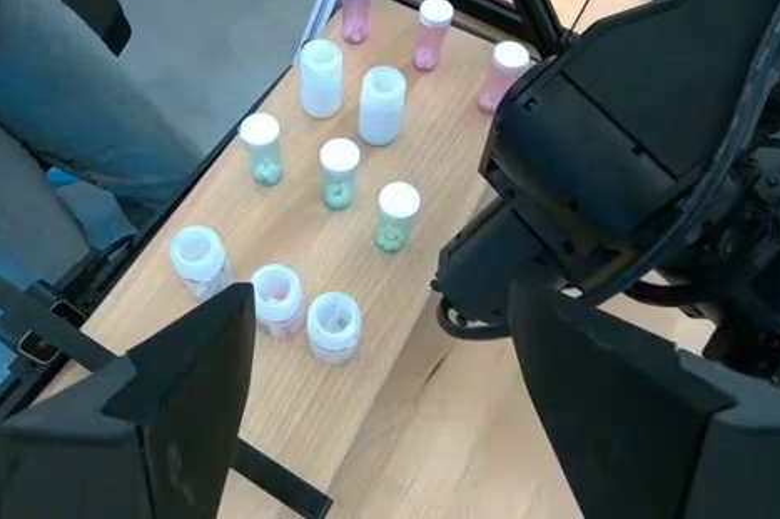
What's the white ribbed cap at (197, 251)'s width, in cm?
Probably around 3.3 cm.
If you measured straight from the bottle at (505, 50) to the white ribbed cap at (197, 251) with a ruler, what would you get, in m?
Best guess: 0.275 m.
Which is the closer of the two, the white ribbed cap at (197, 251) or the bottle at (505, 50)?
Closer: the white ribbed cap
